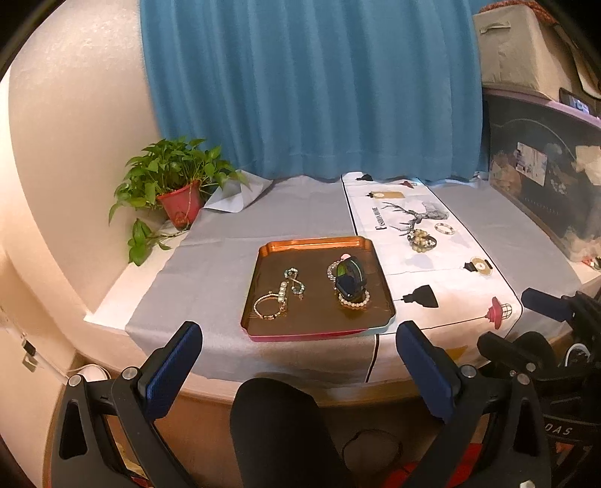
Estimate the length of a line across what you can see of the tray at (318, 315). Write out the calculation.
Physical span ≈ 25.7 cm
Edges: (248, 293), (387, 284)
Apparent span = √((387 − 248)² + (293 − 284)²) = 139 px
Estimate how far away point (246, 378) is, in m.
0.401
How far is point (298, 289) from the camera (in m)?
0.426
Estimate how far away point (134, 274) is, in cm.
54.2
